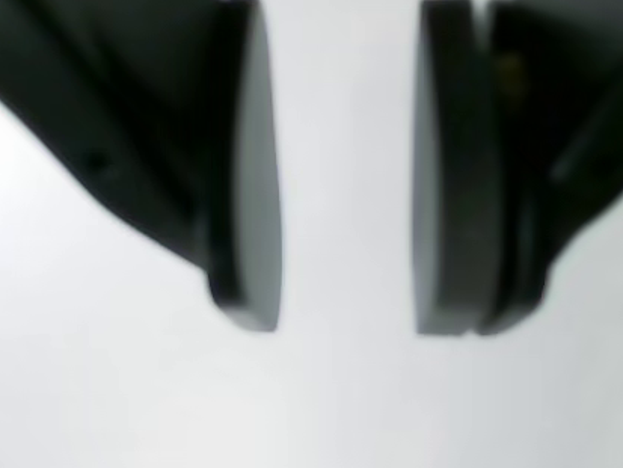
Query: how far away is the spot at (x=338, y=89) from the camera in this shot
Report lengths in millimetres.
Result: Roughly 247 millimetres
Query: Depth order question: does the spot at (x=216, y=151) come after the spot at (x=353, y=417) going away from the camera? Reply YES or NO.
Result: NO
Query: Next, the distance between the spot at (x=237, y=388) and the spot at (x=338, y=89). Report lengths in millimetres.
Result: Roughly 113 millimetres
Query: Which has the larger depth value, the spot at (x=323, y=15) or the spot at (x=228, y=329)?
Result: The spot at (x=228, y=329)
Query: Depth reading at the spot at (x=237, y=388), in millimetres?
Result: Roughly 288 millimetres
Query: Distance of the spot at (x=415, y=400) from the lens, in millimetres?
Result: Roughly 276 millimetres
